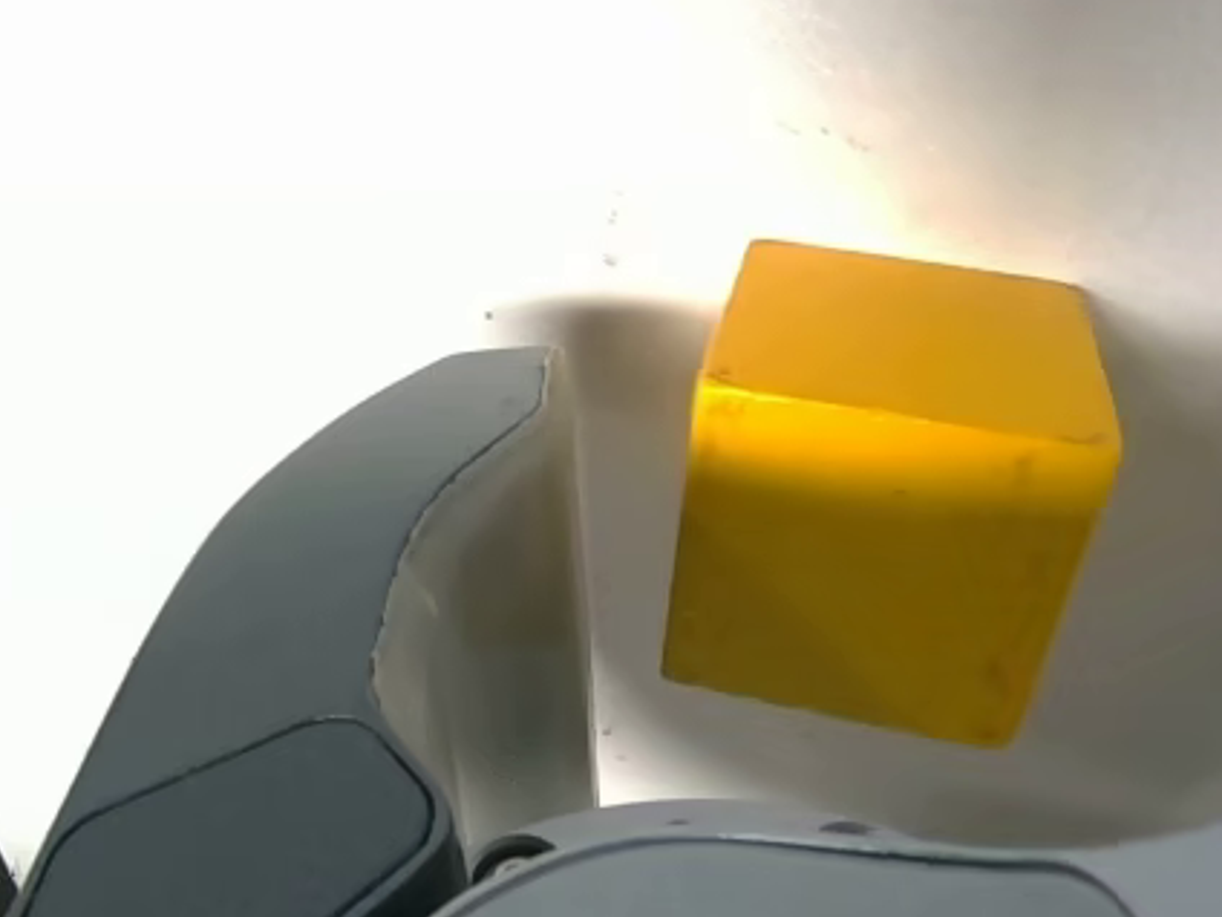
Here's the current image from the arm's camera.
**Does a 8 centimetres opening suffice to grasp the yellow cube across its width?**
Yes

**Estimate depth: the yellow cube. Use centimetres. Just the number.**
10.9

